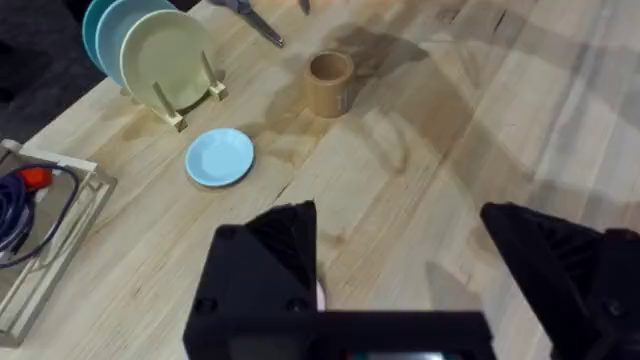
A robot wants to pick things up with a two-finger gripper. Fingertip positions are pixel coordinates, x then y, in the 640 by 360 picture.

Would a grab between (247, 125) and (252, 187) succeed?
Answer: No

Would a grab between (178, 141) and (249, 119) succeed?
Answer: No

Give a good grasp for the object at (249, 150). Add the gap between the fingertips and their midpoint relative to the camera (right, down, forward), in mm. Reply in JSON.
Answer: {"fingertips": [[185, 176], [256, 143]], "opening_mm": 90, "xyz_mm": [-112, -28, 429]}

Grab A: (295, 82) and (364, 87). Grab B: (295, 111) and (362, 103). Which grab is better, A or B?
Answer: A

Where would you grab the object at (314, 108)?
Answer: [[296, 86], [361, 84]]

